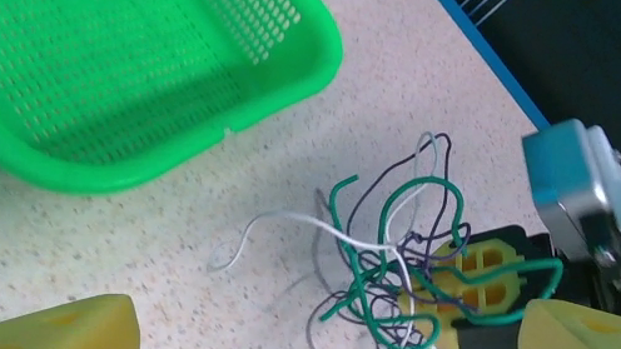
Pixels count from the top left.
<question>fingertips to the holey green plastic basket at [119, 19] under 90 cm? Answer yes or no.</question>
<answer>Yes.</answer>
